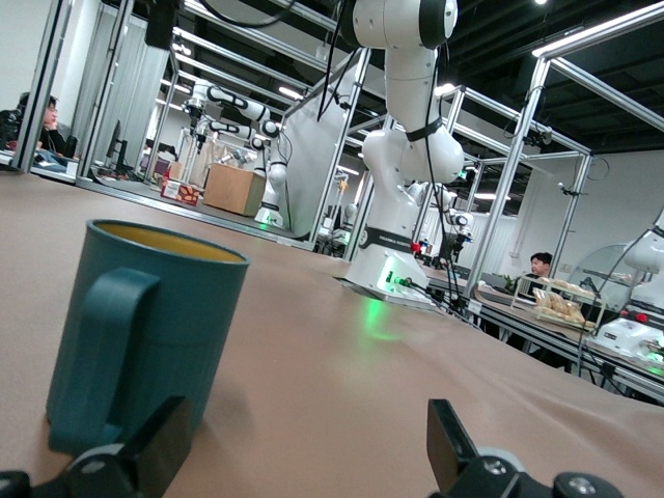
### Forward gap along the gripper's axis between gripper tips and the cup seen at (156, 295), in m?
~0.022 metres.

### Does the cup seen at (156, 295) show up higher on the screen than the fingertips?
Yes.

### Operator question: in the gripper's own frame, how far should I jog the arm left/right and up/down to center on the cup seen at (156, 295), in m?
Left: 0.072 metres and up: 0.042 metres.

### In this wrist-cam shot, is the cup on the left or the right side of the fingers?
Left.

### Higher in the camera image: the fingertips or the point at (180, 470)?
The fingertips.

